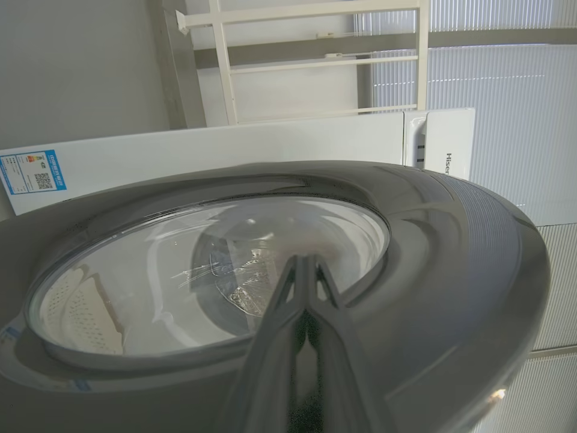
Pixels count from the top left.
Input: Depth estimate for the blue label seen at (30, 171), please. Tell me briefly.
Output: The blue label seen at (30, 171) sits about 50.9 centimeters away.
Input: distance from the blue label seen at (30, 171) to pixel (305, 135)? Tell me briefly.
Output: Approximately 46.4 centimeters.
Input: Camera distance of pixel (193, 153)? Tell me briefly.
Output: I'd estimate 47.2 centimeters.
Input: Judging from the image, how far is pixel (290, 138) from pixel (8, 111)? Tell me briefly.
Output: About 52.0 centimeters apart.
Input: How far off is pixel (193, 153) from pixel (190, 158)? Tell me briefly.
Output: ~0.9 centimeters
